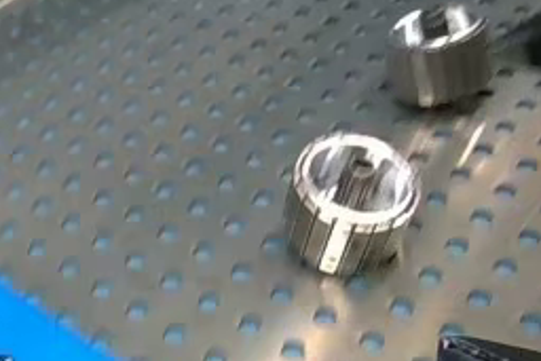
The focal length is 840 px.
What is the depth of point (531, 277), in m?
0.266
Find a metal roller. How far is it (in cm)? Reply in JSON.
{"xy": [351, 201], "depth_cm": 27.1}
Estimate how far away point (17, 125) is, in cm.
36.3
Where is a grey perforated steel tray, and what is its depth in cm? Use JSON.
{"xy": [89, 85], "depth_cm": 37.8}
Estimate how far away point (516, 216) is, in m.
0.285
